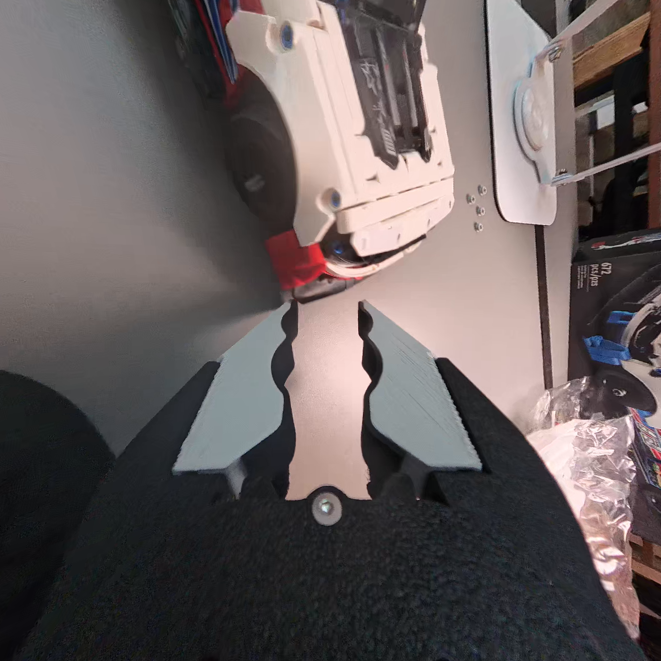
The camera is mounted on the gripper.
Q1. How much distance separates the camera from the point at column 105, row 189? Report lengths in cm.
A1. ~11.0 centimetres

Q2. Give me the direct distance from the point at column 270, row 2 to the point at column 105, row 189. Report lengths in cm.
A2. ~8.7 centimetres

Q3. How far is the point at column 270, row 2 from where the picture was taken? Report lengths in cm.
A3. ~8.6 centimetres

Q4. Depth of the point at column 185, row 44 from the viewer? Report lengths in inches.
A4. ~4.4 inches

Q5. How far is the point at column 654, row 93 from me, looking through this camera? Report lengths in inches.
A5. ~41.1 inches

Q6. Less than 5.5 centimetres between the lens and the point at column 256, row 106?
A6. No

